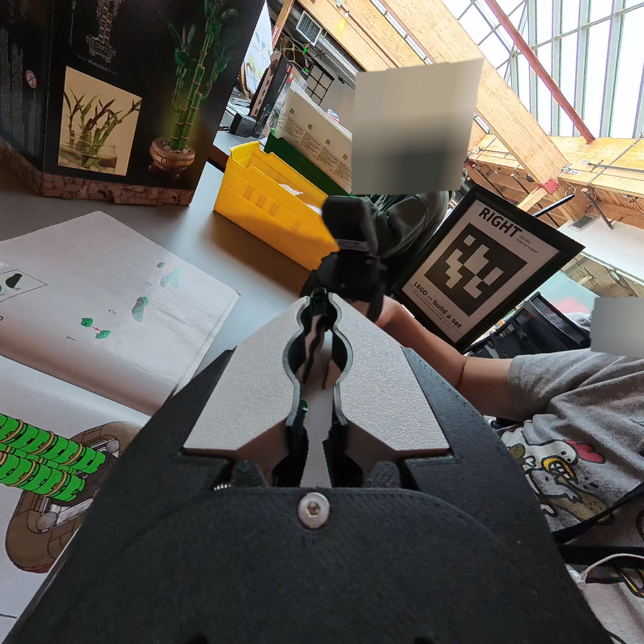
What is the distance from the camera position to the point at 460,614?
1.54 inches

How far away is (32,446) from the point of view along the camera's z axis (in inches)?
5.67

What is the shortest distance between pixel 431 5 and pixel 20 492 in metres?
7.27

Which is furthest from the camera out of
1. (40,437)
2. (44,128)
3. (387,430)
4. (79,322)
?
(44,128)

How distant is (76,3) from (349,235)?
0.27 m

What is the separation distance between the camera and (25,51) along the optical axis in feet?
0.70

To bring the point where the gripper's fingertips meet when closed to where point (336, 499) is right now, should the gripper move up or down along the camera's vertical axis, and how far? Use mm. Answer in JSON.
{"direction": "down", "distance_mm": 48}

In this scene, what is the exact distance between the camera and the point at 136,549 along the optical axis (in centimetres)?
4.5

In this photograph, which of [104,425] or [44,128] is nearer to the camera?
[104,425]

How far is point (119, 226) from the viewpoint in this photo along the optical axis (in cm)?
30.4

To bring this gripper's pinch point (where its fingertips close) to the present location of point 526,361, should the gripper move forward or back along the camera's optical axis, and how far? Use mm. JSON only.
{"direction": "forward", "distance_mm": 271}

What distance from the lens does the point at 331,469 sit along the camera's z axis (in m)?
0.25

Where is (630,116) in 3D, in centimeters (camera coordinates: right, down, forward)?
(551.8, -366.6, 482.9)

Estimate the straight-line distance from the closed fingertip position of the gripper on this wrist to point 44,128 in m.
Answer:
0.30

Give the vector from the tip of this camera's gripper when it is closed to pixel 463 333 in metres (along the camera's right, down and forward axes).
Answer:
(0.328, 0.041, 0.474)

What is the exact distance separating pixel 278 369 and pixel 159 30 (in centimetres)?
35.2

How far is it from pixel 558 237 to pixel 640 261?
673.3 centimetres

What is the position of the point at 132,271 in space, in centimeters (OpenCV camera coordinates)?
(-19.0, -5.0, 27.2)

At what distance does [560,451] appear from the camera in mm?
311

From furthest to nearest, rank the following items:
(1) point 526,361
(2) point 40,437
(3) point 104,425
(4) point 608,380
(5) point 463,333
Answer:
(5) point 463,333
(1) point 526,361
(4) point 608,380
(3) point 104,425
(2) point 40,437

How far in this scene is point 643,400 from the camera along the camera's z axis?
29.9 cm

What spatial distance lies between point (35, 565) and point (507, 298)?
27.43 inches

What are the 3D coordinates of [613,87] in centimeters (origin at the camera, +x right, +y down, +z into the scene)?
(523.2, -421.4, 485.3)

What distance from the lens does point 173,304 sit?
0.905ft

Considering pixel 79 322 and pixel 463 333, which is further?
pixel 463 333

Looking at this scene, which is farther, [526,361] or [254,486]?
[526,361]
